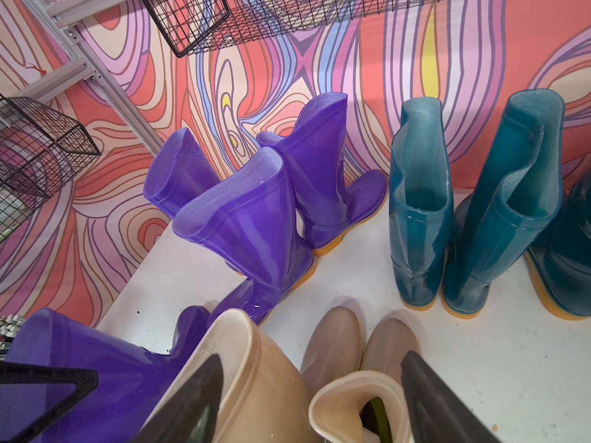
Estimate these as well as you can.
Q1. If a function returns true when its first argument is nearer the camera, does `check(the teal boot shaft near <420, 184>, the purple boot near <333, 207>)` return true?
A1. Yes.

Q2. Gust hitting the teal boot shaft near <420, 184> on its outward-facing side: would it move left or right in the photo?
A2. Left.

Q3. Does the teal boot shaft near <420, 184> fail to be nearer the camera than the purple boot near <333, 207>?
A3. No.

